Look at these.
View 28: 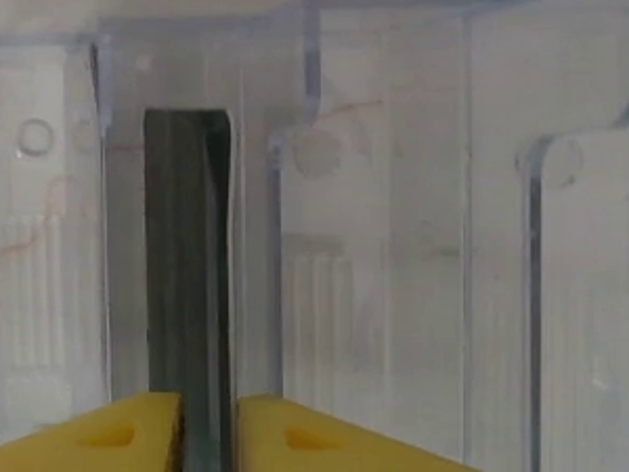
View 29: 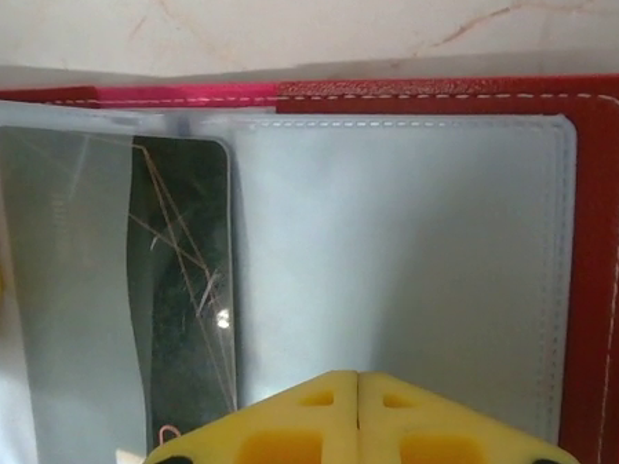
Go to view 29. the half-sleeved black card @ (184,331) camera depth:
11.0 centimetres
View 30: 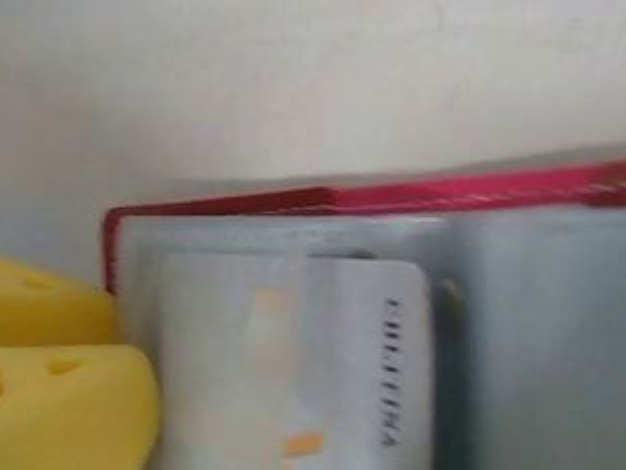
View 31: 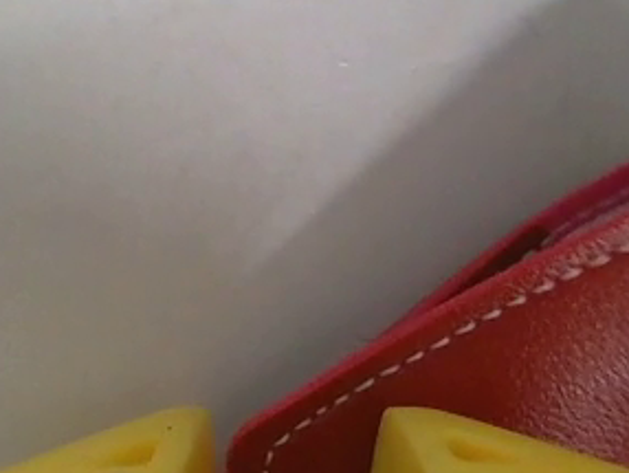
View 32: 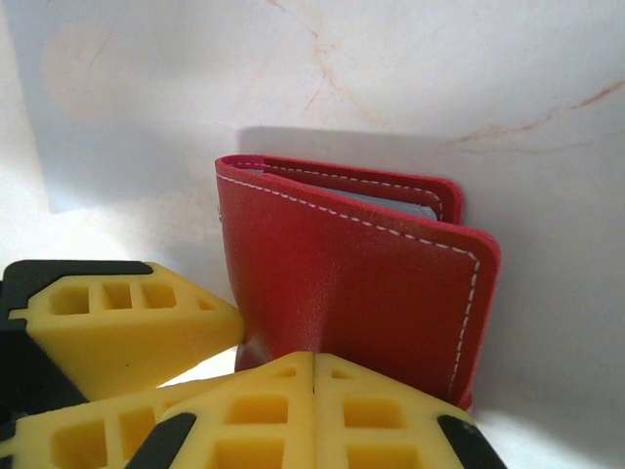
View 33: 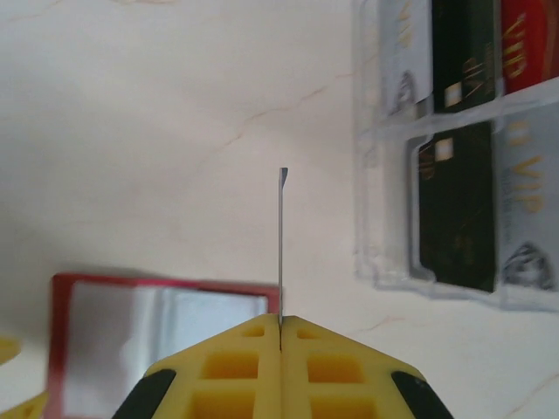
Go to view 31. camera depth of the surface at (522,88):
11.0 centimetres
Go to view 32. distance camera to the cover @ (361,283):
8.2 centimetres
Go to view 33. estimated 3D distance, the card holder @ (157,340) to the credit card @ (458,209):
21.2 centimetres
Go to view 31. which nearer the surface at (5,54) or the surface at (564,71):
The surface at (5,54)
